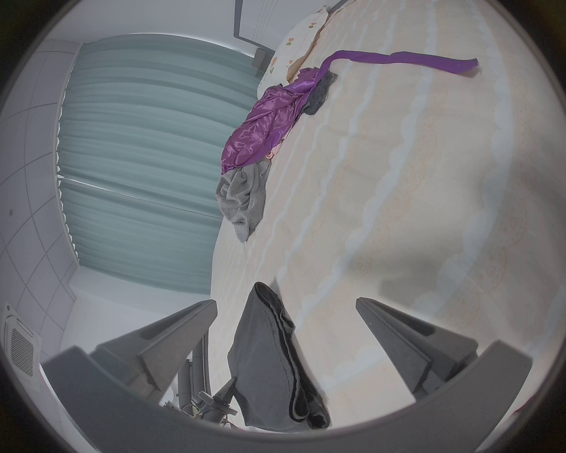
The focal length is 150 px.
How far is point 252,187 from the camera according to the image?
38.1 centimetres

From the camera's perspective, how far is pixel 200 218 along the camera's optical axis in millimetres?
1660

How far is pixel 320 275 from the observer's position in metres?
0.156

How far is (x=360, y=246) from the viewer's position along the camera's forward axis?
122 mm

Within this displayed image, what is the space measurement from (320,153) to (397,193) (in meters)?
0.133

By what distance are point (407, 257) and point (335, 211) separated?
8.7cm

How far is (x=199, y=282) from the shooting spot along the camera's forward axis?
2186mm

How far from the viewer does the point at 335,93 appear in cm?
19.6

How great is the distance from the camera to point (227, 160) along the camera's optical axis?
393 millimetres

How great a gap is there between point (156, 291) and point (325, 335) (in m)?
3.017

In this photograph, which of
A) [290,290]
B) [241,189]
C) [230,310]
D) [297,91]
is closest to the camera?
[290,290]

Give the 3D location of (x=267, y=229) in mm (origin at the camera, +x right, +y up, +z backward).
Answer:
(-30, -5, -311)

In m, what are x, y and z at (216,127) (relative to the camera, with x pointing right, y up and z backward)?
(-0.624, 0.931, -1.210)

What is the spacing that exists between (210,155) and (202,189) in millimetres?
370

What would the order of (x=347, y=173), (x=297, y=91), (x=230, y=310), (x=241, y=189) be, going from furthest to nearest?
(x=230, y=310)
(x=241, y=189)
(x=297, y=91)
(x=347, y=173)

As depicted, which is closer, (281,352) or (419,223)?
(419,223)

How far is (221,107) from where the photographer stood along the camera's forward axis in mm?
1125

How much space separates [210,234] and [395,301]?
1.977 meters

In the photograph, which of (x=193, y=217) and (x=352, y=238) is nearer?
(x=352, y=238)

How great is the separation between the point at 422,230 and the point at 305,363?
0.579 ft

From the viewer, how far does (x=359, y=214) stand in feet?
0.427

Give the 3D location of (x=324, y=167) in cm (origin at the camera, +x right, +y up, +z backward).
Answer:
(5.5, 7.7, -18.9)

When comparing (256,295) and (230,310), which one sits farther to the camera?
(230,310)
